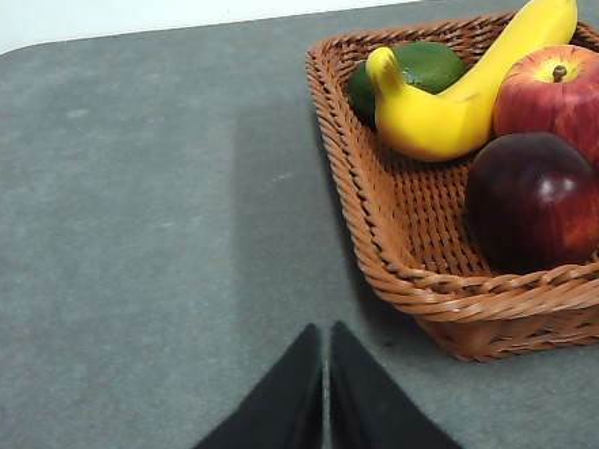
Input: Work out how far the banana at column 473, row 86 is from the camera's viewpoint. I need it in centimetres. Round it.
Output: Around 37 centimetres.
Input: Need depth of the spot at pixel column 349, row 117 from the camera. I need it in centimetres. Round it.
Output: I'd say 36 centimetres.
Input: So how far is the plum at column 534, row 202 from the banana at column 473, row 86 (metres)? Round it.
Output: About 0.13 metres apart.
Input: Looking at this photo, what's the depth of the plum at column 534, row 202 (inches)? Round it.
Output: The camera is 10 inches from the plum at column 534, row 202.
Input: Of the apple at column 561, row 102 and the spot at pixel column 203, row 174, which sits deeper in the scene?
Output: It's the spot at pixel column 203, row 174.
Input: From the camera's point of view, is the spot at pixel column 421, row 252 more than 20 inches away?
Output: no
